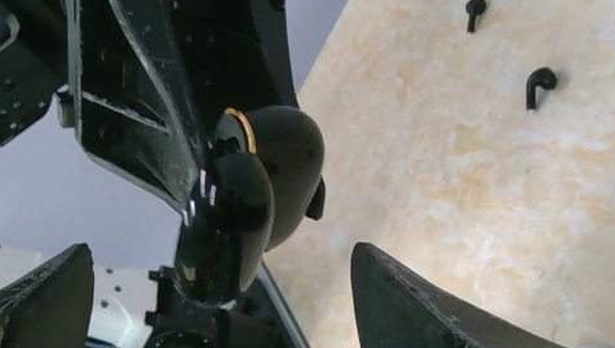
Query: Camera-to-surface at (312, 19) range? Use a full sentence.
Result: In camera coordinates, the surface at (312, 19) has a depth of 30.7 inches.
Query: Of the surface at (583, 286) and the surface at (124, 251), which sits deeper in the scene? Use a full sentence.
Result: Between the surface at (124, 251) and the surface at (583, 286), the one that lies farther from the camera is the surface at (124, 251).
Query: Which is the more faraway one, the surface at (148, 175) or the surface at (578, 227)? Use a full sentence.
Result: Of the surface at (148, 175) and the surface at (578, 227), the one with the larger depth is the surface at (578, 227).
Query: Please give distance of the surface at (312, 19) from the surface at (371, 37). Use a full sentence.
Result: The actual distance between the surface at (312, 19) and the surface at (371, 37) is close to 6.1 inches.
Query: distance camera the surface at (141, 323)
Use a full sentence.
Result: The camera depth at the surface at (141, 323) is 18.8 inches.
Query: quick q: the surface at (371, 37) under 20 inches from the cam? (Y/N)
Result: N
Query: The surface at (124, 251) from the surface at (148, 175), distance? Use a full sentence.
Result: A string stretched from the surface at (124, 251) to the surface at (148, 175) would measure 26.6 inches.
